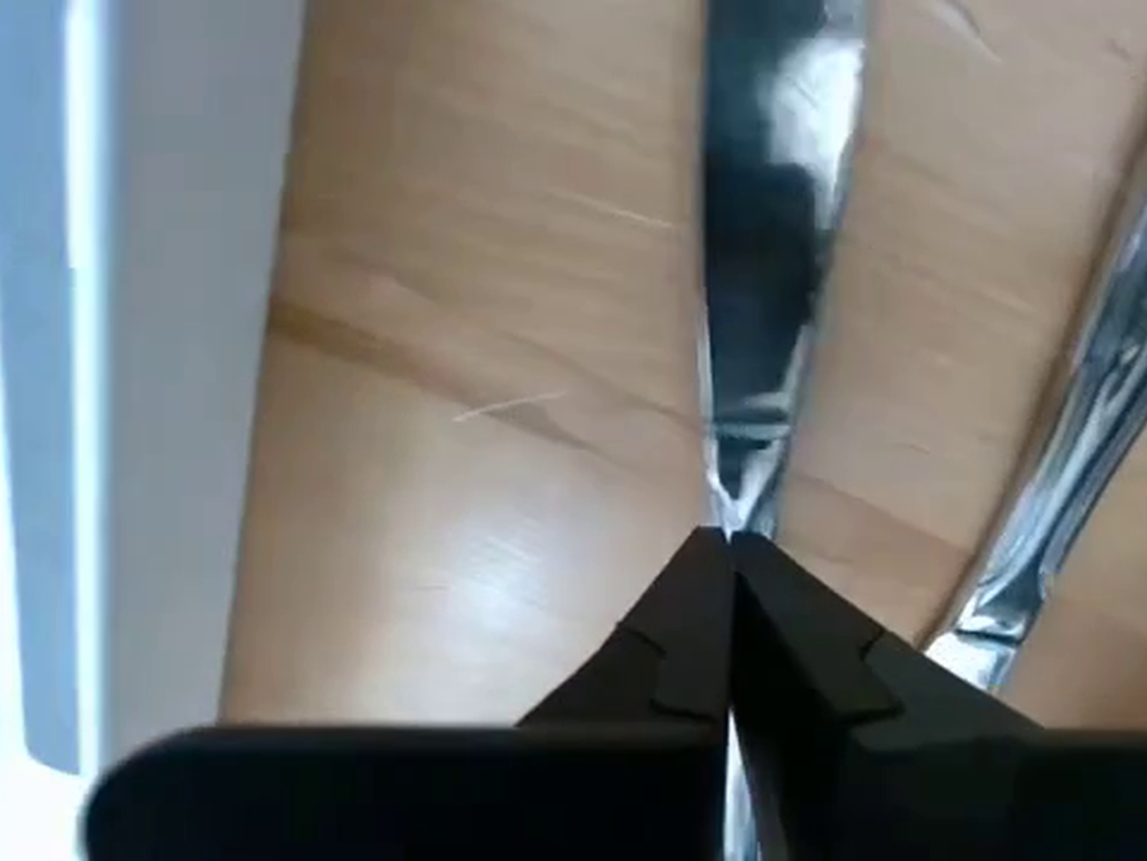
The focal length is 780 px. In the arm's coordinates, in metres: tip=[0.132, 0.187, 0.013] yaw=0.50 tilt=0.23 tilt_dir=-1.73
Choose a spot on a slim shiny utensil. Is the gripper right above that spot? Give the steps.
Slim shiny utensil: at (782, 44)
Spot straight below the gripper: (737, 492)
Gap right in the picture ≈ 0.002 m
Gap up in the picture ≈ 0.064 m
Picture right, in the arm's axes = (cos(yaw), sin(yaw)) = (cos(0.50), sin(0.50)) = (0.878, 0.479)
Picture up, in the arm's axes = (-sin(yaw), cos(yaw)) = (-0.479, 0.878)
Move = gap right × picture right + gap up × picture up = 0.002 × (0.878, 0.479) + 0.064 × (-0.479, 0.878) = (-0.029, 0.057) m
New position = tip + move = (0.132, 0.187) + (-0.029, 0.057) = (0.103, 0.244) m
Length of the move = √((-0.029)² + 0.057²) = 0.064 m
Lined up (within 0.02 m)? 0.064 ≥ 0.02, so no
